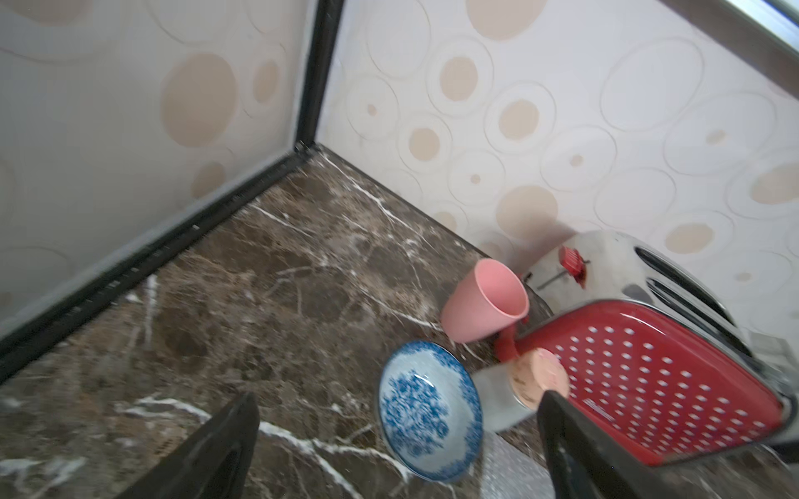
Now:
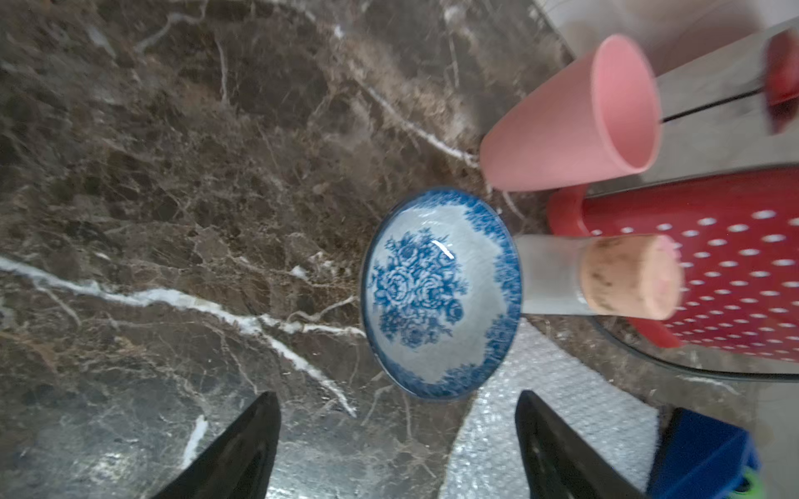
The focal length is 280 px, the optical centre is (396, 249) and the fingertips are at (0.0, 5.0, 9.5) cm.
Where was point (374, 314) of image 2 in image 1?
[386, 430]
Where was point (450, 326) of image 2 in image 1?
[441, 441]
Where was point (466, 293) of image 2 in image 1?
[447, 414]
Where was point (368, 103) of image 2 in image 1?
[371, 303]
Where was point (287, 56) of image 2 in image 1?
[329, 288]
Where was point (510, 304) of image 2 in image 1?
[475, 412]
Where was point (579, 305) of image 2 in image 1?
[519, 406]
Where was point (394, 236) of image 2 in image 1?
[393, 376]
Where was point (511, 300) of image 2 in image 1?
[475, 409]
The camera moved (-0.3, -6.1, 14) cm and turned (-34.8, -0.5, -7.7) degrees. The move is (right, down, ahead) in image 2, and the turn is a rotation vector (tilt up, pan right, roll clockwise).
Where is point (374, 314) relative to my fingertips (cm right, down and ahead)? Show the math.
In image 1: (386, 430)
Lens distortion: small, but non-square pixels can throw off triangulation
Estimated depth ~ 18.1 cm
Right of the camera ~ -1.4 cm
Down from the camera ~ 4.0 cm
Offset = (right, down, depth) - fingertips = (-1.4, 4.0, 18.1) - (0.0, 5.0, 9.5) = (-1.4, -1.0, 8.6) cm
Between the fingers? no
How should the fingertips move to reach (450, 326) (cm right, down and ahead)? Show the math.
In image 1: (441, 441)
Lens distortion: small, but non-square pixels can throw off triangulation
Estimated depth ~ 21.0 cm
Right of the camera ~ 4.1 cm
Down from the camera ~ 5.4 cm
Offset = (right, down, depth) - fingertips = (4.1, 5.4, 21.0) - (0.0, 5.0, 9.5) = (4.1, 0.4, 11.5) cm
Between the fingers? no
